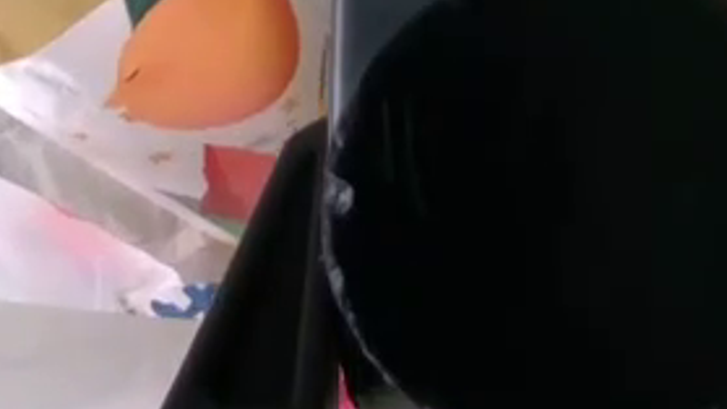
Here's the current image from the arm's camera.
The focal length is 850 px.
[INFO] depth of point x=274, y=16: 15.5 cm
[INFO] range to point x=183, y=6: 13.8 cm
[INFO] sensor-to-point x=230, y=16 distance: 14.6 cm
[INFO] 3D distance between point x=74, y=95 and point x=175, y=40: 1.9 cm
